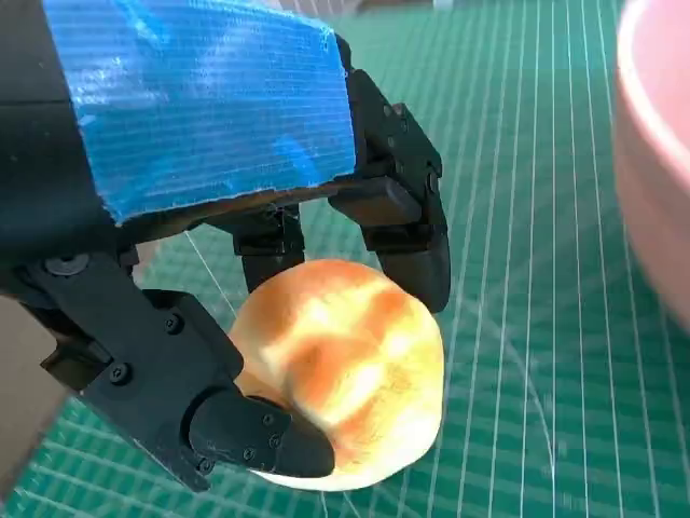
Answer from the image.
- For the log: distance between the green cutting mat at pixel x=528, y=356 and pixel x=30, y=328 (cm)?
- Close to 25.7 cm.
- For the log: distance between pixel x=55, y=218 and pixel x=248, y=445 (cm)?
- Close to 5.9 cm.
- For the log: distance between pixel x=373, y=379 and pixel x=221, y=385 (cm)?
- Close to 4.8 cm.
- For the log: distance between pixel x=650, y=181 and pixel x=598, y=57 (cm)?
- Close to 21.7 cm.
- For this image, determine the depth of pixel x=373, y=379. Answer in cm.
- Depth: 11.9 cm.
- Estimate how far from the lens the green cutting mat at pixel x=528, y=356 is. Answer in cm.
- 16.6 cm.
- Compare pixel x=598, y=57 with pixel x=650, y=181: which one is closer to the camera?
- Pixel x=650, y=181.
